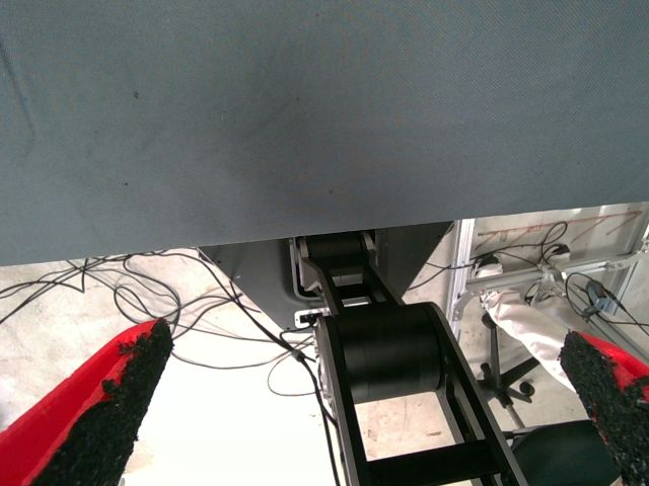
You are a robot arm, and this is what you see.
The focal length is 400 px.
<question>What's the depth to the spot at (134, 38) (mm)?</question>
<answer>161 mm.</answer>
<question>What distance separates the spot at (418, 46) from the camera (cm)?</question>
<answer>Estimated at 18.4 cm.</answer>
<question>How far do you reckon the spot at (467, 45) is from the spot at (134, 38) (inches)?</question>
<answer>roughly 5.9 in</answer>
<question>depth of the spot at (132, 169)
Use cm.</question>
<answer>Roughly 18.8 cm.</answer>
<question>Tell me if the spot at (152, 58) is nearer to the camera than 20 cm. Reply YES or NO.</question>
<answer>YES.</answer>
